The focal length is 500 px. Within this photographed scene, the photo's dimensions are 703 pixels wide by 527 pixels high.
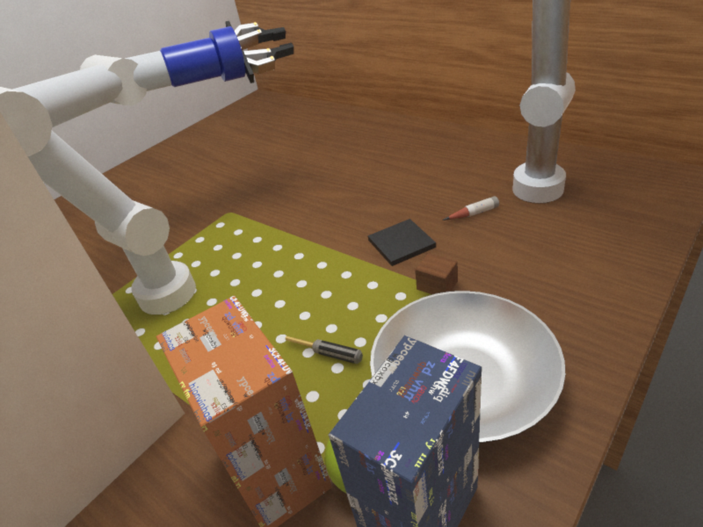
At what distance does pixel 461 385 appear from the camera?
324 mm

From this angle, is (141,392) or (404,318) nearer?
(141,392)

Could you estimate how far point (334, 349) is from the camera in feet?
1.85

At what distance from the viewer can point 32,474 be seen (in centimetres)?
42.6

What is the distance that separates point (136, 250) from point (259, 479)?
1.099 ft

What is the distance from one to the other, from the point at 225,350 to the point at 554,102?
0.52 m

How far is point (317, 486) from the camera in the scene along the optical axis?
44.3 cm

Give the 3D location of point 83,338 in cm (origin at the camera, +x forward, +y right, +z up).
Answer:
(42.4, -22.5, -6.3)

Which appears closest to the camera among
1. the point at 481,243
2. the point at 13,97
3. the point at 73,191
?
the point at 13,97

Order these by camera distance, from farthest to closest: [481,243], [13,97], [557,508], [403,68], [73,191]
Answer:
[403,68] > [481,243] > [73,191] > [13,97] > [557,508]

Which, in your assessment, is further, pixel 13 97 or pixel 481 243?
pixel 481 243

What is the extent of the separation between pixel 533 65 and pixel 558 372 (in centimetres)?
39.5

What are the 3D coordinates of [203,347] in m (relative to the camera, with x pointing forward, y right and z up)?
(0.381, -0.112, -0.063)

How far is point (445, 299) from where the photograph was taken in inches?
22.60

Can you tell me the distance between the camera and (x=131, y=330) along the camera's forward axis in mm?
459

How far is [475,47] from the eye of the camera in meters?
0.87

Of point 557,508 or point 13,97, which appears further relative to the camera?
point 13,97

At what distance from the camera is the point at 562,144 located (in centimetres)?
86.4

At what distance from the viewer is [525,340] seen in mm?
532

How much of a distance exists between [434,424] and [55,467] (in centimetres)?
34.6

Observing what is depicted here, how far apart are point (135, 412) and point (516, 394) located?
1.225 ft

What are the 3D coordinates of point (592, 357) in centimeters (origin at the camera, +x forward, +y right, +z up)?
(52.7, 25.2, -9.8)

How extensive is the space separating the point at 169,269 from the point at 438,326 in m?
0.35
